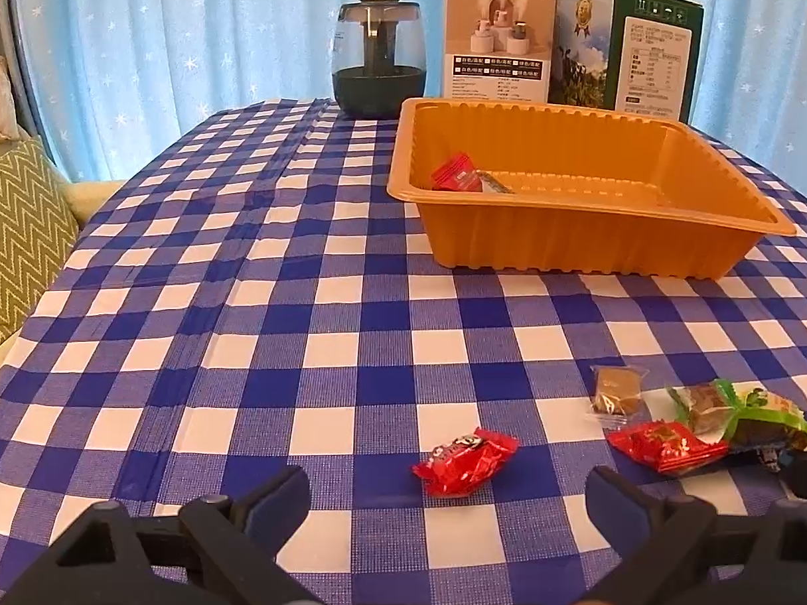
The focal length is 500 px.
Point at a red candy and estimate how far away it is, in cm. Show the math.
Pixel: (464, 462)
Opposite edges: (425, 489), (507, 435)
Size in pixels = √((507 − 425)² + (489 − 435)²) = 98 px
Real size ≈ 3.9 cm
Depth = focal length × real size / size in pixels = 500 × 3.9 / 98 = 19.9 cm
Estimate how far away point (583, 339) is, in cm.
27.0
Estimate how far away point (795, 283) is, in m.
0.34
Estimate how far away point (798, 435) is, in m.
0.18
